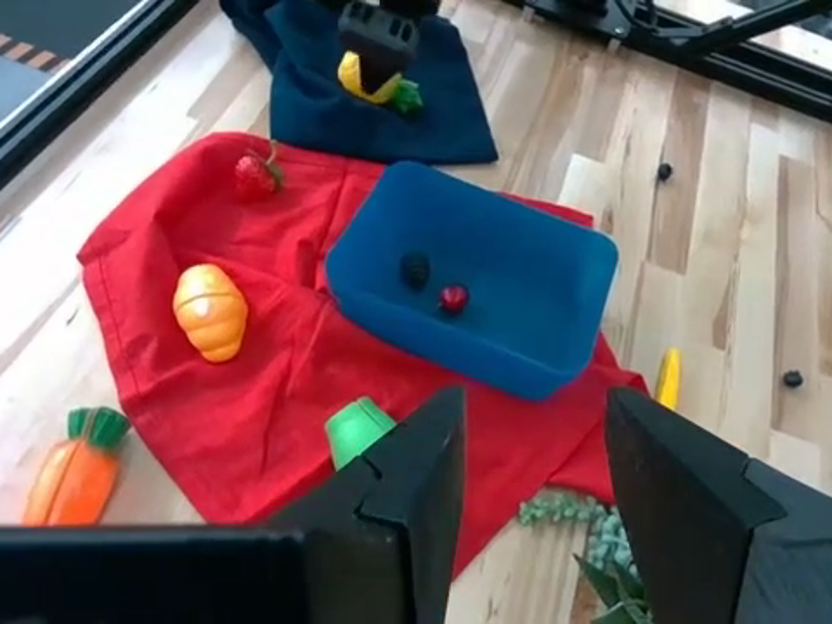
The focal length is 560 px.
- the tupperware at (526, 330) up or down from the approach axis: Down
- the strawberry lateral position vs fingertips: Left 20.1 cm
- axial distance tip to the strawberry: 36.2 cm
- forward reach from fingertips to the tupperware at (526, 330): 32.8 cm
